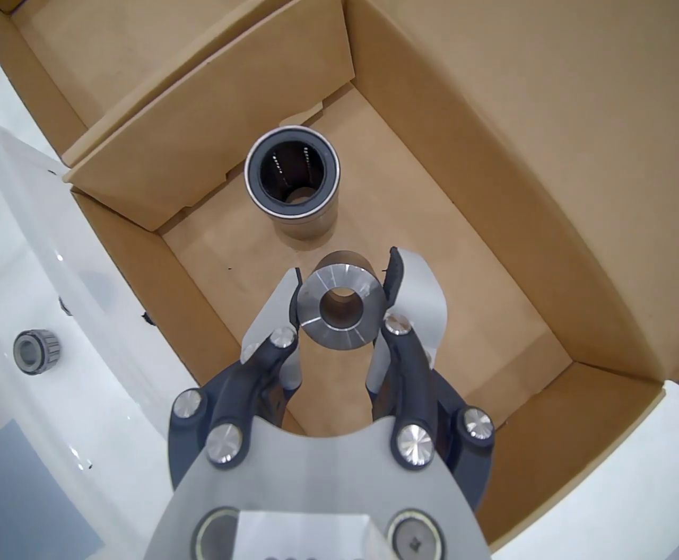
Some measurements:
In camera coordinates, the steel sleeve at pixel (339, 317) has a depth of 113 millimeters.
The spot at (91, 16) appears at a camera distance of 211 millimeters.
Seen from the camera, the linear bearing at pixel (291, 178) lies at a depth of 173 millimeters.
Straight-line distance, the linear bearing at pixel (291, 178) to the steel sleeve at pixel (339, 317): 108 millimeters.
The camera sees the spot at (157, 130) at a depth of 147 millimeters.
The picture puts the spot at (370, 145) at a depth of 195 millimeters.
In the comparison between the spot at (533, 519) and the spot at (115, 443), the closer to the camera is the spot at (533, 519).
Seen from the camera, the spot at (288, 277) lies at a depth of 116 millimeters.
